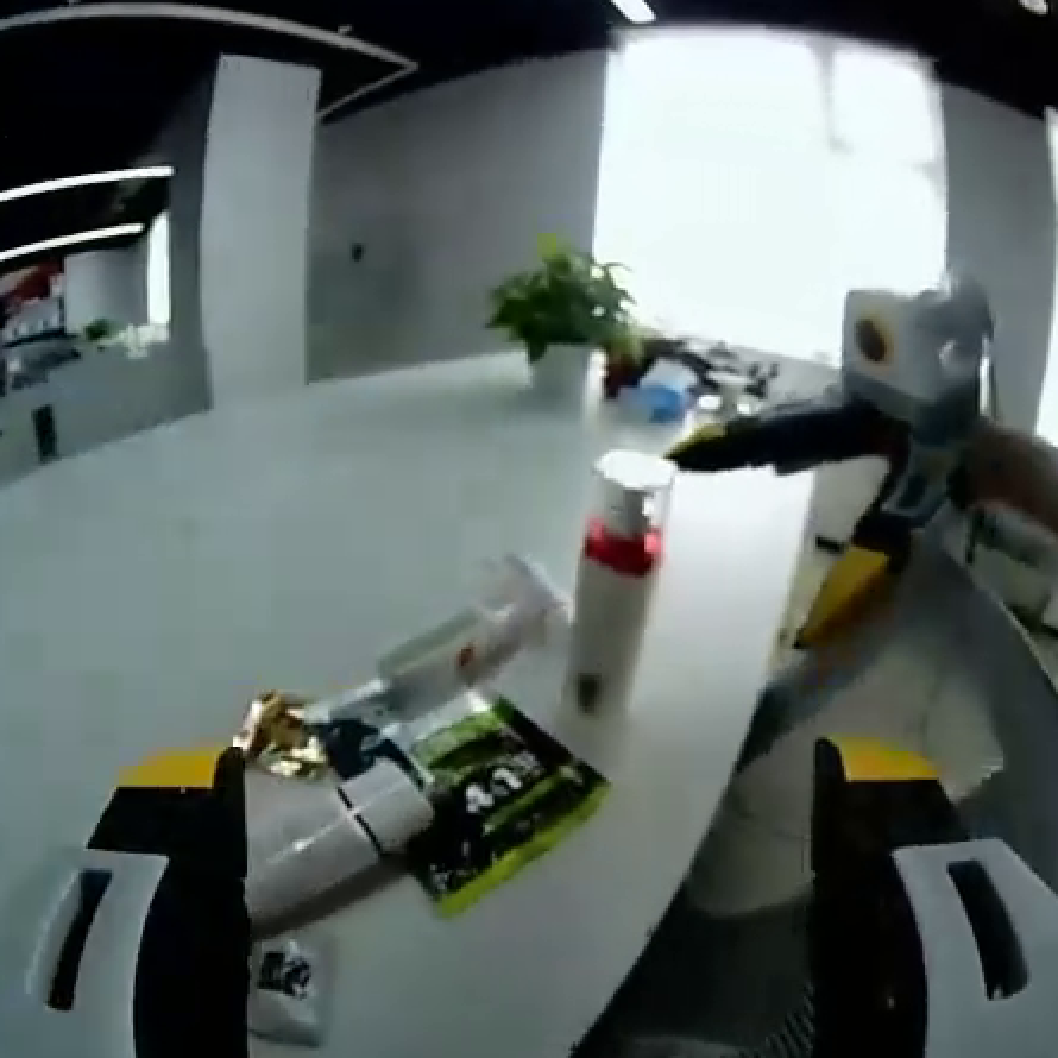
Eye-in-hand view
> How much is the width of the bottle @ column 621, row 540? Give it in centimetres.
To grasp the bottle @ column 621, row 540, the gripper must open about 3.9 cm.
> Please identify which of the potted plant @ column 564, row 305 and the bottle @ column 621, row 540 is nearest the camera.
In the comparison between the potted plant @ column 564, row 305 and the bottle @ column 621, row 540, the closer to the camera is the bottle.
